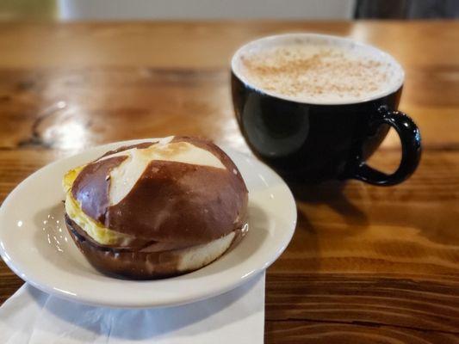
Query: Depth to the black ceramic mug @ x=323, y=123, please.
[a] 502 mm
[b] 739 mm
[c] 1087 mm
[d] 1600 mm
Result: a
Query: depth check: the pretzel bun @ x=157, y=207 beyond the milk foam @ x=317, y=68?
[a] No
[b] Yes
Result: a
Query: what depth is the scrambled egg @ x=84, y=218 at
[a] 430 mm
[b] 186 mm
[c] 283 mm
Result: a
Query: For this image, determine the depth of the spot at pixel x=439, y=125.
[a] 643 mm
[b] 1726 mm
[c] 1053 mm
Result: a
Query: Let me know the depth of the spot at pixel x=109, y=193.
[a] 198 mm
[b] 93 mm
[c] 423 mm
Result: c
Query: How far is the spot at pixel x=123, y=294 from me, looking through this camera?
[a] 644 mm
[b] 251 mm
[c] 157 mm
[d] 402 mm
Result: d
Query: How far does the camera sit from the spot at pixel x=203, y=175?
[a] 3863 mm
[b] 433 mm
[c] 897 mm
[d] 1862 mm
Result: b
